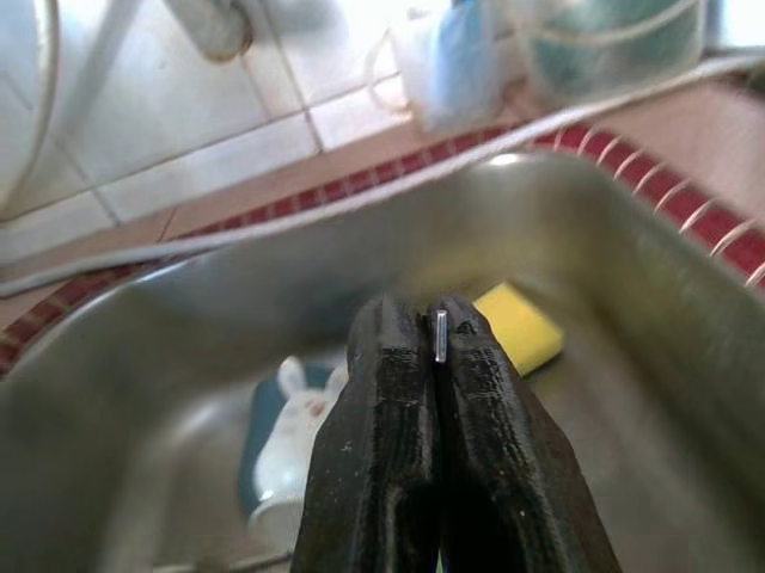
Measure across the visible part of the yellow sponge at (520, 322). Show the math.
Actual size: about 7.1 cm
Edge pixels: (496, 285), (546, 362)
Size in pixels = sqrt((546 - 496)^2 + (362 - 285)^2) = 92 px
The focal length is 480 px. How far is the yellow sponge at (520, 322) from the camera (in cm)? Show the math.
Distance = focal length * actual size / size in pixels = 480 * 7.1 / 92 = 37.0 cm
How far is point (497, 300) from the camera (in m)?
0.375
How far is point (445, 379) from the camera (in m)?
0.074
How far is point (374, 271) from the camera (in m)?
0.365
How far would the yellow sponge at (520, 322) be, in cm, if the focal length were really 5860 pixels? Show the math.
Distance = focal length * actual size / size in pixels = 5860 * 7.1 / 92 = 452.2 cm
